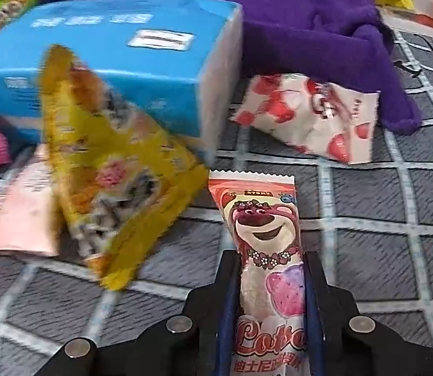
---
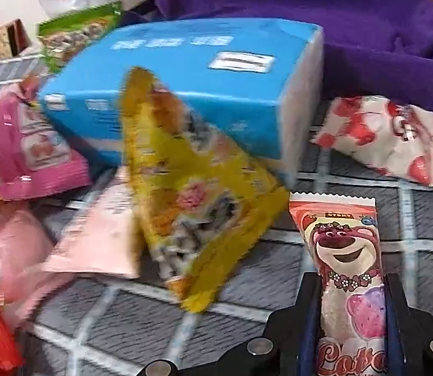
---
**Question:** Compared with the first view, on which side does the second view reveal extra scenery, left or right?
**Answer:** Left.

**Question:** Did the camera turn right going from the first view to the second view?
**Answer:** No.

